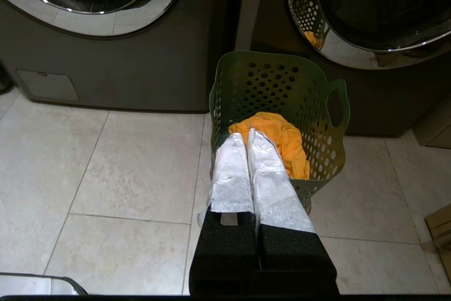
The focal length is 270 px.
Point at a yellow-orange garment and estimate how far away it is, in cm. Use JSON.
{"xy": [267, 122], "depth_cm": 72.8}
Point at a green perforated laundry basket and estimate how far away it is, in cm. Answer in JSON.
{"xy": [265, 82], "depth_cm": 78.7}
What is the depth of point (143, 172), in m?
0.83
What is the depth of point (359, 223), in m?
0.80
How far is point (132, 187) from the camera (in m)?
0.80
